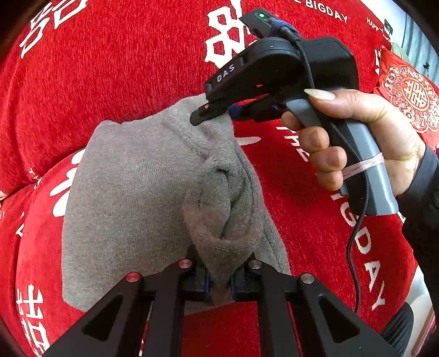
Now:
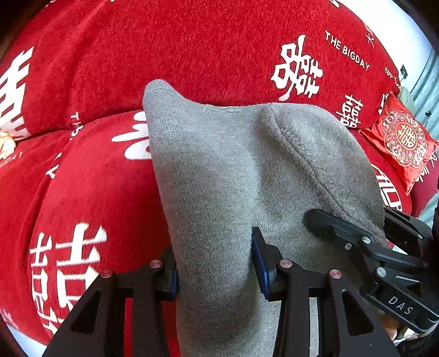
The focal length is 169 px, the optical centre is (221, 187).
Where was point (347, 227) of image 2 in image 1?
moved
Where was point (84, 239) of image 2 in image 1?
[35, 299]
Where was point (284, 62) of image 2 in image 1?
[218, 32]
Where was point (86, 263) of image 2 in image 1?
[39, 319]
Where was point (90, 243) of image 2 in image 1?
[38, 303]
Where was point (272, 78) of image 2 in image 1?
[207, 59]
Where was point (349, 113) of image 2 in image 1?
hidden
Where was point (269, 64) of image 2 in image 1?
[195, 42]
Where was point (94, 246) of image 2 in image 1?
[40, 307]
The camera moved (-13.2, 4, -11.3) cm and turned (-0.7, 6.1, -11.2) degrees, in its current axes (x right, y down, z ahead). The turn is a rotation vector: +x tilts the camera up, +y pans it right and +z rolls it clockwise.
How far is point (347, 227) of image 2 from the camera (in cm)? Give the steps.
Match in image 1: it moved, so can't triangulate
Depth ≈ 8.9 cm
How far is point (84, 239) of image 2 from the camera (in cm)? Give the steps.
Match in image 1: (35, 299)
Lens distortion: too large to triangulate
Depth ≈ 16.1 cm
